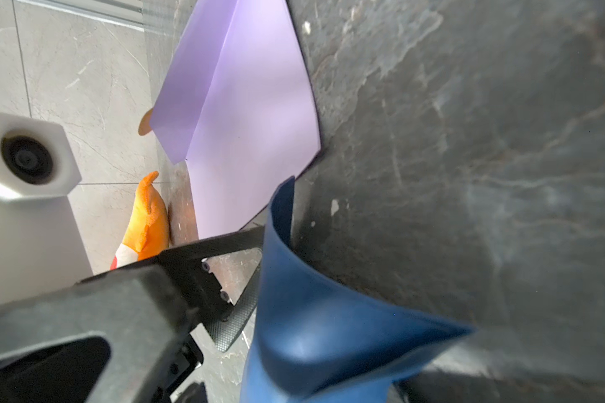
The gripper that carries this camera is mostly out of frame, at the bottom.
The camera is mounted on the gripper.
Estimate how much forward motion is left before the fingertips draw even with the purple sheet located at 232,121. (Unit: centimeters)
about 13.5 cm
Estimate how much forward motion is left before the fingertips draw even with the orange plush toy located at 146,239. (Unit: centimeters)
about 30.4 cm
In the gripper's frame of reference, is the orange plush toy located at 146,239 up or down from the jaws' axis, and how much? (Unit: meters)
down by 0.101 m
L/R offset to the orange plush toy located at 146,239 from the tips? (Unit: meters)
left by 0.230 m
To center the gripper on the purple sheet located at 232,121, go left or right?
left
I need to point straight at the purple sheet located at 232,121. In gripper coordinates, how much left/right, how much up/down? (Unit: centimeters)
left by 4.6 cm and up by 6.8 cm
